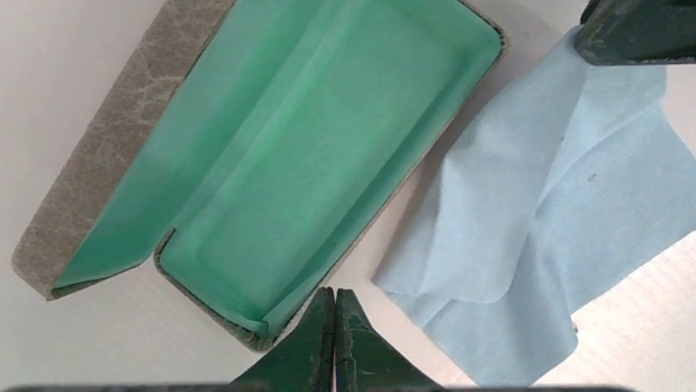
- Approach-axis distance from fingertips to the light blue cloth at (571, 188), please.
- 2.3 in
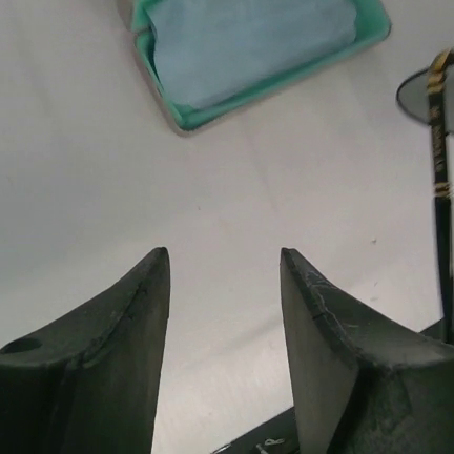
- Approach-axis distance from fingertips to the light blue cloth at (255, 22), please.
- 7.2 in
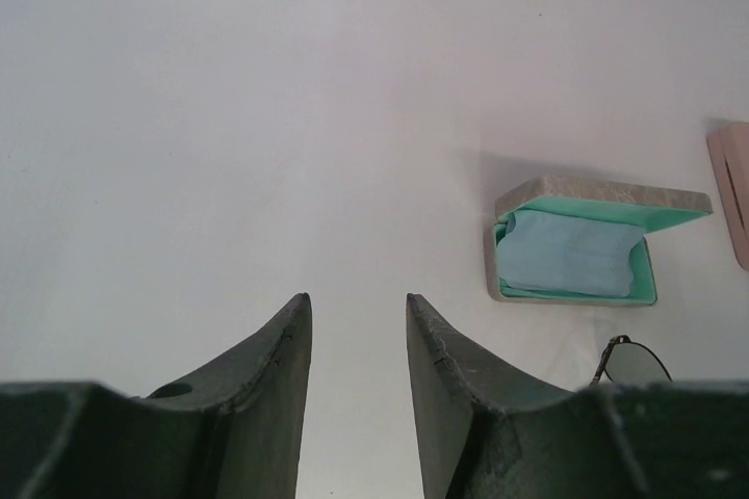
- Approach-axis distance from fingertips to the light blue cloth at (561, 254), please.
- 6.4 in
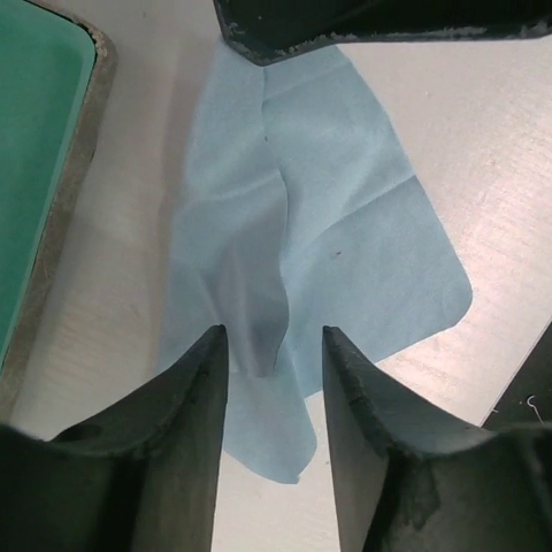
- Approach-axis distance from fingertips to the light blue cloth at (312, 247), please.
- 1.2 in
